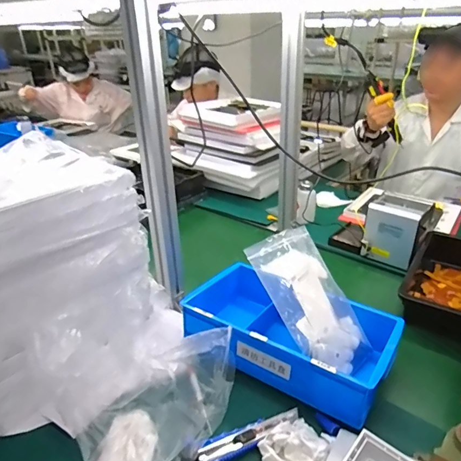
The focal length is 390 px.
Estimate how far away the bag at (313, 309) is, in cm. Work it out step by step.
Endpoints: (271, 235), (350, 374)
Actual size ≈ 28.2 cm
Size in the image = √((350 − 271)² + (374 − 235)²) = 160 px
Depth = focal length × actual size / size in the image = 390 × 28.2 / 160 = 68.7 cm
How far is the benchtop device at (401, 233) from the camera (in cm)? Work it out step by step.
Endpoints: (411, 197), (387, 266)
Actual size ≈ 18.4 cm
Size in the image = √((411 − 387)² + (266 − 197)²) = 73 px
Depth = focal length × actual size / size in the image = 390 × 18.4 / 73 = 98.3 cm
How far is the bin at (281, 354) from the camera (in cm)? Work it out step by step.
Endpoints: (191, 292), (383, 380)
Actual size ≈ 38.2 cm
Size in the image = √((383 − 191)² + (380 − 292)²) = 211 px
Depth = focal length × actual size / size in the image = 390 × 38.2 / 211 = 70.6 cm
